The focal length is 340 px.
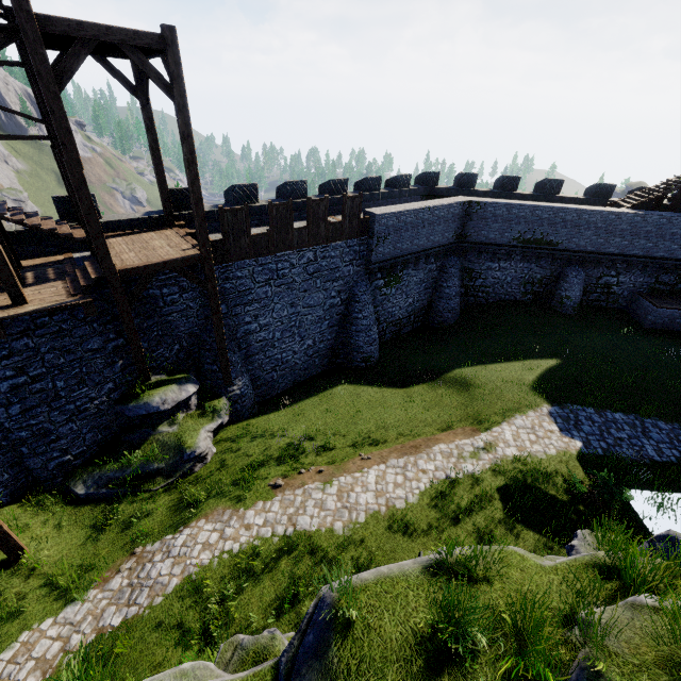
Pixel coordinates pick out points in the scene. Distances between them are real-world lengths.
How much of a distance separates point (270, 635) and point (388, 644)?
3.35 metres

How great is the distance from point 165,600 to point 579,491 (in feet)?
42.5

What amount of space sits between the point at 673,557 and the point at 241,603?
9.12 m

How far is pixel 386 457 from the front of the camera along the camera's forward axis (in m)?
13.1

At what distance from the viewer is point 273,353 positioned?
1778cm

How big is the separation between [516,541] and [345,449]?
6.53m

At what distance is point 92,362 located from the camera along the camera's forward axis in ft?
37.1

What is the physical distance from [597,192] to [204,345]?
92.2 feet

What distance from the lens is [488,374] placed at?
18297 millimetres

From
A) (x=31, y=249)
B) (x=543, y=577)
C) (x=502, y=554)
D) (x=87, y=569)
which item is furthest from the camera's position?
(x=31, y=249)

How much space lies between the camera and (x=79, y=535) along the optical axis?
417 inches

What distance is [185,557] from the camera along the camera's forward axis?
9.56 meters

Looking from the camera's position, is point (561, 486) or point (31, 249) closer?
point (561, 486)

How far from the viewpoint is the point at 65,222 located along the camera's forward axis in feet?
39.2

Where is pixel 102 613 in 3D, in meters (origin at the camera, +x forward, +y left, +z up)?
(8.68, 6.06, -6.96)

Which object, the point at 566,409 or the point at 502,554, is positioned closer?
the point at 502,554

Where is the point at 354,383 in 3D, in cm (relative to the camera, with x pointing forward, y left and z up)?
(1948, -82, -247)

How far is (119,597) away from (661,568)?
38.9 ft

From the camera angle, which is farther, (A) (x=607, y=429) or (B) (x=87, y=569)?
(A) (x=607, y=429)

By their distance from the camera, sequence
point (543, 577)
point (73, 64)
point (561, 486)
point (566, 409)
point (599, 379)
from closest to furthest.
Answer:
point (543, 577) < point (73, 64) < point (561, 486) < point (566, 409) < point (599, 379)

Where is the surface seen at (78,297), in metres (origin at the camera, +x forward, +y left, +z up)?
(10.31, 7.94, 1.31)

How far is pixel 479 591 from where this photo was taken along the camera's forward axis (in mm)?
4859

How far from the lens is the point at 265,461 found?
1330 cm
